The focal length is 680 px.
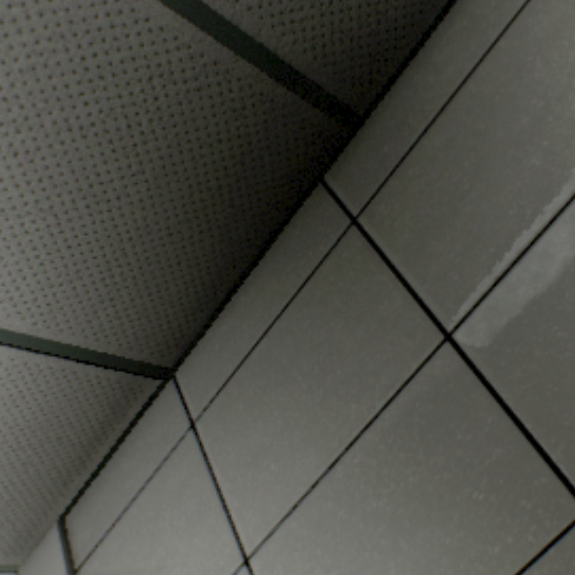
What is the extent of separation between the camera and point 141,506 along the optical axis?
7.24ft

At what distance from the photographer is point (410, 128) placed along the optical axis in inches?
70.9

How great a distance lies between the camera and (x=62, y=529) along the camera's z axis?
2481 millimetres

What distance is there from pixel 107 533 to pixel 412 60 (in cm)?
177

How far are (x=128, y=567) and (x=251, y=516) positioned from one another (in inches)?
22.9

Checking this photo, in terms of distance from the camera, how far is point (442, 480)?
4.65 feet

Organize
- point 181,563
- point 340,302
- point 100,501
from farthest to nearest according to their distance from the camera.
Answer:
point 100,501 → point 181,563 → point 340,302

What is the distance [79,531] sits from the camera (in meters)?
2.43

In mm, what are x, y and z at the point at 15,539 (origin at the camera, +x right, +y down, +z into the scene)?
(-929, 887, 2478)

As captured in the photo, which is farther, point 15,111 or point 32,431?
point 32,431

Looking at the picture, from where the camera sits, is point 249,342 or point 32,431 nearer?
point 249,342

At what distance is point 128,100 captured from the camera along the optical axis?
5.42 ft

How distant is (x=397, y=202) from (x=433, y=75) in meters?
0.36

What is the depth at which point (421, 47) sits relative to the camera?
6.10 ft

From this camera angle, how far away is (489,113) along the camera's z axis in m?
1.62

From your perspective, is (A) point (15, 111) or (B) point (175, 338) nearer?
(A) point (15, 111)

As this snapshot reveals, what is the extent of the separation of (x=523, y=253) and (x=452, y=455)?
1.52ft

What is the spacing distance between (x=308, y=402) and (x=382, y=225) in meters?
0.50

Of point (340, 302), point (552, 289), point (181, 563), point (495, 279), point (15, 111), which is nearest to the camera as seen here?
point (552, 289)

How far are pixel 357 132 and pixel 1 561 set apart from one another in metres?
1.95

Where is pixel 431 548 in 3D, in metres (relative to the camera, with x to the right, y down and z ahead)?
(0.31, 0.55, 1.39)

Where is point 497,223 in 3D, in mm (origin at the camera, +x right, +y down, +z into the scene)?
(484, -143, 1503)

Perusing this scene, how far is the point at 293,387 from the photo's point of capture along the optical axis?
184cm
